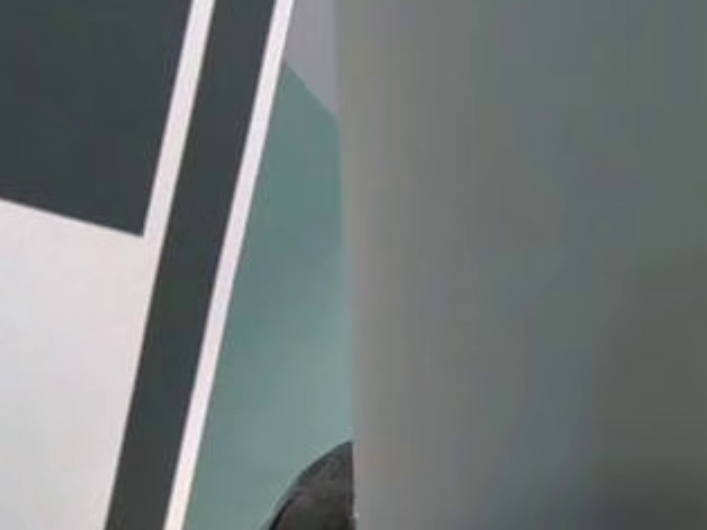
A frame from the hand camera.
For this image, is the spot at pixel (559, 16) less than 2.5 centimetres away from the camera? no
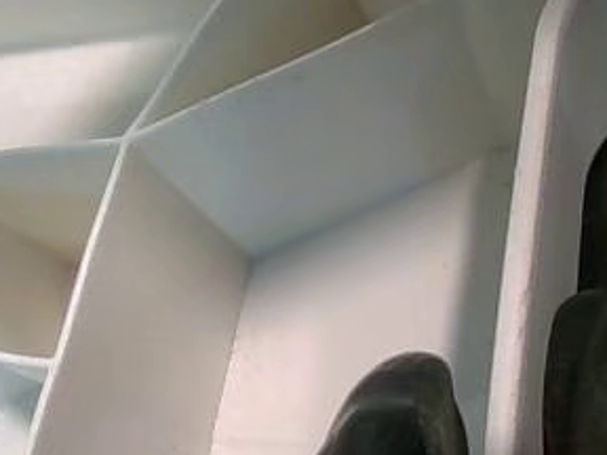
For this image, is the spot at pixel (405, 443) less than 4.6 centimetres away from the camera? no
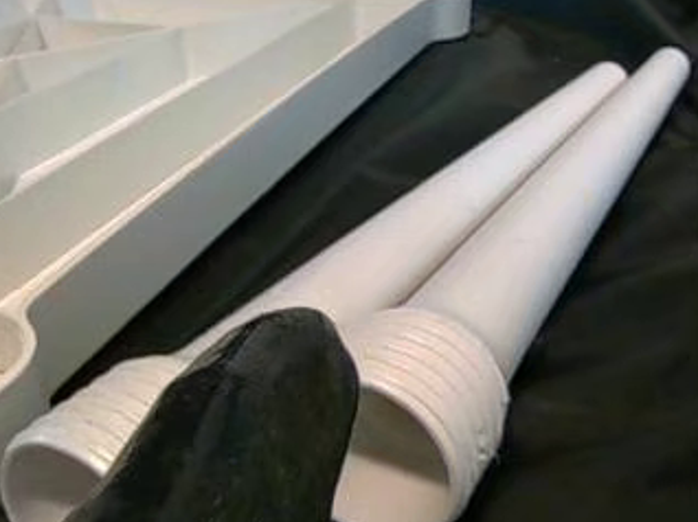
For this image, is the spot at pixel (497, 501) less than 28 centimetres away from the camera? yes
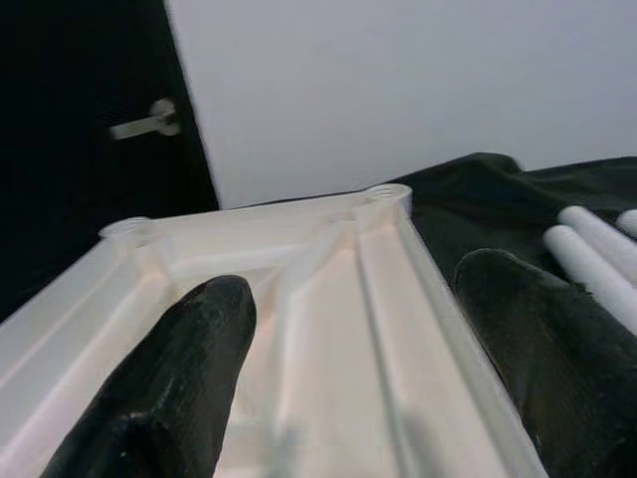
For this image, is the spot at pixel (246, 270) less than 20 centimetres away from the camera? no
